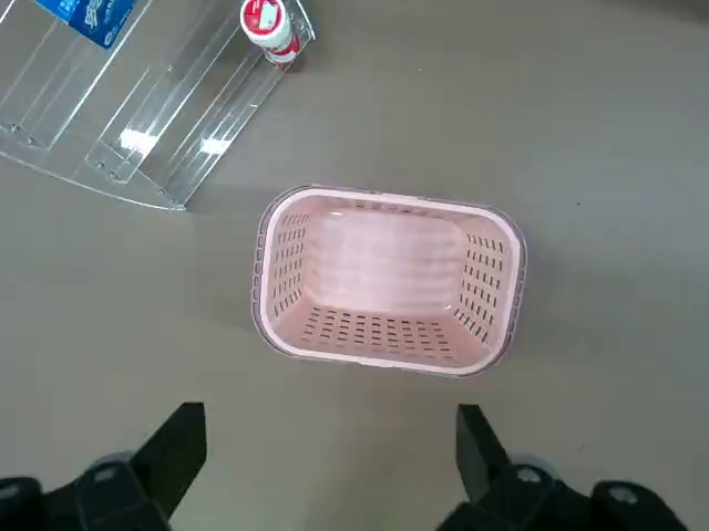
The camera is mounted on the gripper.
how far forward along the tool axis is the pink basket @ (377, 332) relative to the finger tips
Estimated 0.428 meters.
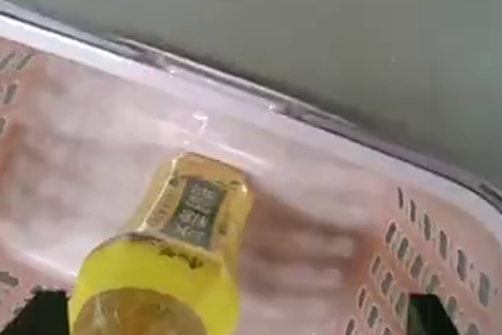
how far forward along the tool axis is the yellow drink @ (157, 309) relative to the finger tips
Estimated 0.041 meters.
